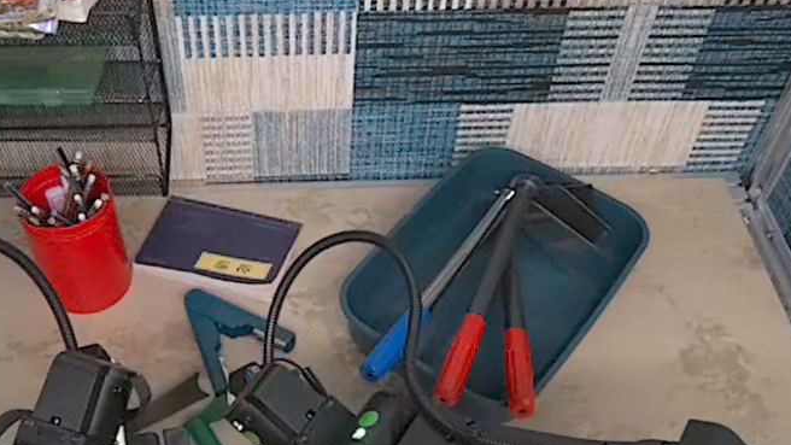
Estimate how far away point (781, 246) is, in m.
1.226
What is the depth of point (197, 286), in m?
1.110
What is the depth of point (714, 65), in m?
1.148
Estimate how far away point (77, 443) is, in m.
0.629
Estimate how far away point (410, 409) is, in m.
0.648
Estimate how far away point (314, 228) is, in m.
1.199
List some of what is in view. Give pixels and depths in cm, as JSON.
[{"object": "green tray on shelf", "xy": [85, 69], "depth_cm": 103.7}, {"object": "black wire mesh shelf", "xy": [130, 100], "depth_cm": 97.7}, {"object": "dark blue notebook", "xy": [199, 247], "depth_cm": 115.8}]
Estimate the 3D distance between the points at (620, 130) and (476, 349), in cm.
44.7
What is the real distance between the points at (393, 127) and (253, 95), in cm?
19.1
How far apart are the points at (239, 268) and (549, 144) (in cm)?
46.1
